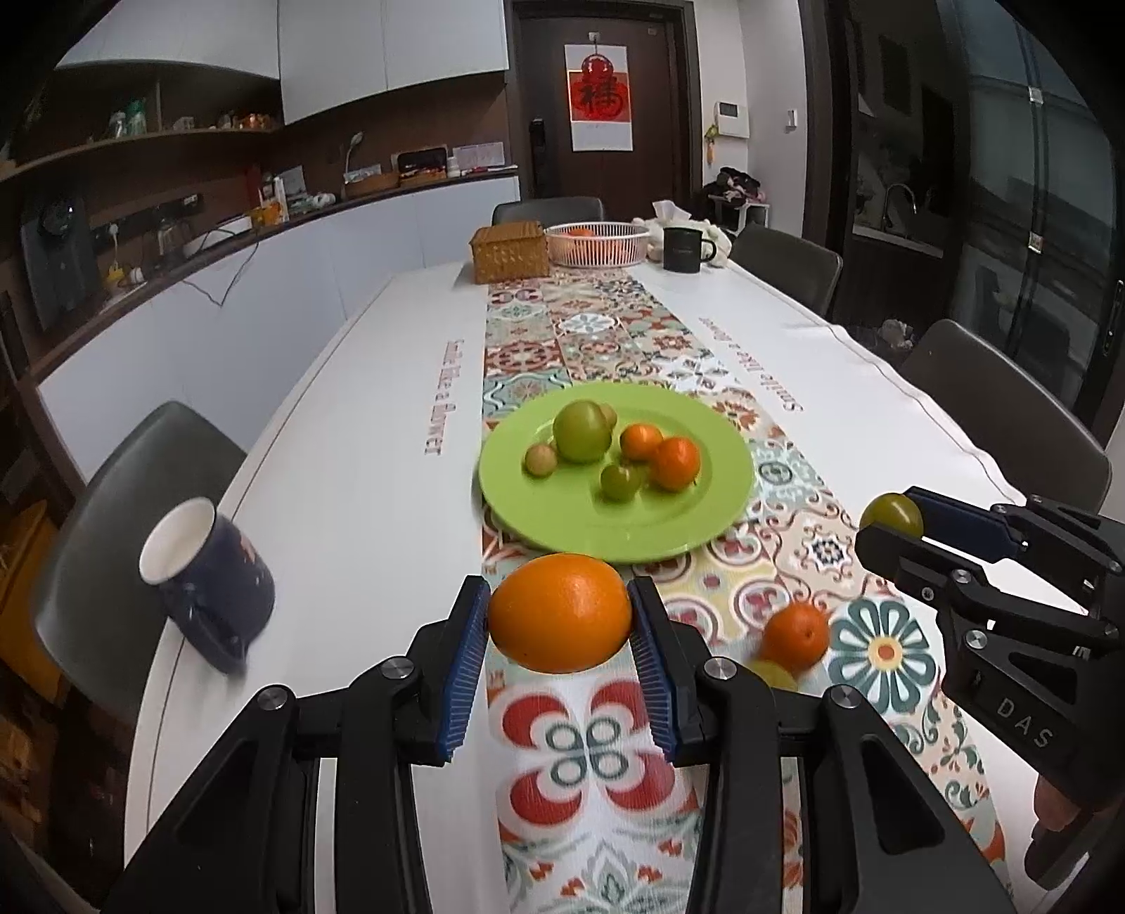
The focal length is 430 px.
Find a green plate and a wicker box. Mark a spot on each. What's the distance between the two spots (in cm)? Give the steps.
Green plate: at (560, 512), depth ≈ 31.3 cm
Wicker box: at (505, 252), depth ≈ 79.2 cm
Offset across the image ≈ 49.7 cm
Depth offset = 79.2 - 31.3 = 47.9 cm
Straight-line distance = √(offset across the image² + depth offset²) = √(49.7² + 47.9²) = 69.0 cm
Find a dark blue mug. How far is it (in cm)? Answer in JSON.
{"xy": [216, 585], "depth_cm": 20.7}
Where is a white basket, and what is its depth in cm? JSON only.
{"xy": [615, 242], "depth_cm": 83.6}
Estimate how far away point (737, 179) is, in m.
1.668
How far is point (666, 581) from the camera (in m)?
0.270
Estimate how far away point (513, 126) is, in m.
1.558
